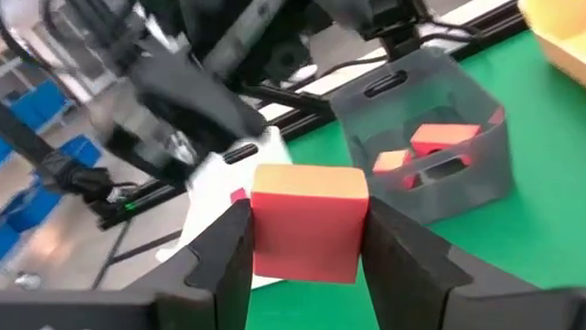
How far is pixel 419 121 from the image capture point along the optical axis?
46.5 cm

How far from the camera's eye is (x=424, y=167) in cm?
30.6

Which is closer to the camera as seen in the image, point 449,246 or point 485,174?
point 449,246

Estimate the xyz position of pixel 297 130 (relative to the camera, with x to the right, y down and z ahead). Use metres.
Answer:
(0.006, -0.054, 0.574)

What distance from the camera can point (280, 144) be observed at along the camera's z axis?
0.45m

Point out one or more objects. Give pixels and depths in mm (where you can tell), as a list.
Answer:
- red block (310,223): 89 mm
- see-through bin (425,153)

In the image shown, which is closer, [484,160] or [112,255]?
[484,160]

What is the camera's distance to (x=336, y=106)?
1.468 feet

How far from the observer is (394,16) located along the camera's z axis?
512 mm

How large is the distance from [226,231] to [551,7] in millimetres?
475

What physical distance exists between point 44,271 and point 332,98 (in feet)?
10.07

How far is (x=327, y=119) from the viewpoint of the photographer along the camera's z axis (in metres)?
0.56

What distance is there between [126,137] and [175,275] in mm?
137

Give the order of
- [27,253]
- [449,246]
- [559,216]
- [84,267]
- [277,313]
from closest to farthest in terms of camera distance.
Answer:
[449,246], [559,216], [277,313], [84,267], [27,253]

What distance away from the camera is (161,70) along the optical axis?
0.466 feet

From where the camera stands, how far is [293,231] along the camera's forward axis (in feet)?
0.30

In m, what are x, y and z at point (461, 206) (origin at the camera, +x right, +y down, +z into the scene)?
(0.144, 0.036, 0.336)

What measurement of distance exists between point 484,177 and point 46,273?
3155mm
